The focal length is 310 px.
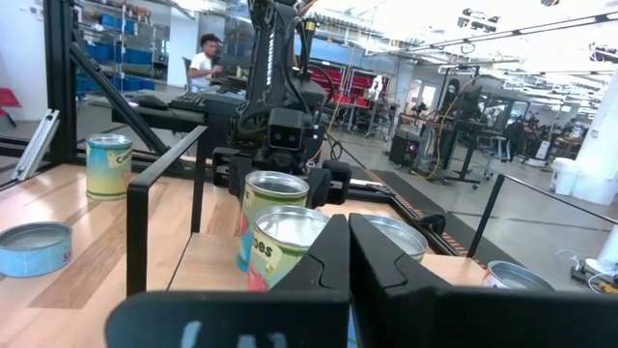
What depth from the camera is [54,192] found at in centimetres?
52.2

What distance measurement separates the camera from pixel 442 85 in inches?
178.31

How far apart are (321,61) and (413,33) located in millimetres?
1417

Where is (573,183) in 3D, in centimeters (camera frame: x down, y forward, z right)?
(9.8, 394.1, 329.8)

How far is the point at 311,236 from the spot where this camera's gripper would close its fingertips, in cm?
13.2

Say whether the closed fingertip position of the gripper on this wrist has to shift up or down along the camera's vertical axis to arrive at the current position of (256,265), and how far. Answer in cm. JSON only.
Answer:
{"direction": "down", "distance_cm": 5.0}

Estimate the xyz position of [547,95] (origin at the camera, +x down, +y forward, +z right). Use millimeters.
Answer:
(-1085, 4193, 3154)

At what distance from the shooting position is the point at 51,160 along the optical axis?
24.51 inches

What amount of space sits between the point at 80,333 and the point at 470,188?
462.6 centimetres

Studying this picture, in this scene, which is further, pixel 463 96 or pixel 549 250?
pixel 463 96

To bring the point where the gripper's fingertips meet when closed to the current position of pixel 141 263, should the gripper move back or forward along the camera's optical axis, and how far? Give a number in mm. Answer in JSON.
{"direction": "forward", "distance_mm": 77}

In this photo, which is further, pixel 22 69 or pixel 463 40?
pixel 463 40

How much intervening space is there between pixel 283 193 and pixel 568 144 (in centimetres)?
515.6

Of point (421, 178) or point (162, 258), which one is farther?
point (421, 178)

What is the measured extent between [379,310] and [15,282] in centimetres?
42.7

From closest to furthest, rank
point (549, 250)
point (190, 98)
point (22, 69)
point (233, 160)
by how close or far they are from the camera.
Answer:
point (233, 160), point (190, 98), point (549, 250), point (22, 69)

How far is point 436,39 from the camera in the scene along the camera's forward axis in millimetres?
4544

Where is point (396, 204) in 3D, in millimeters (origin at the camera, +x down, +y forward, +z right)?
(71, 766, 202)

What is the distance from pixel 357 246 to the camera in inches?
3.18

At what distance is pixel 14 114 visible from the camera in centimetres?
322.1

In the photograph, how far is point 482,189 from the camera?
4178 mm

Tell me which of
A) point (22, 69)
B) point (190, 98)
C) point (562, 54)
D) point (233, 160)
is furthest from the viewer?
point (562, 54)

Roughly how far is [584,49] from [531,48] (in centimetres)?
55.9

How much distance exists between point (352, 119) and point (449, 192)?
68.94 inches

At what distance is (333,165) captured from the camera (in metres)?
0.421

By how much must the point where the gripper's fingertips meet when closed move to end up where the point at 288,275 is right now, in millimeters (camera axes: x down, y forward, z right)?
(2, -46, -16)

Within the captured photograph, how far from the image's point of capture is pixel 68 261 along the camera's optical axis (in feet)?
1.200
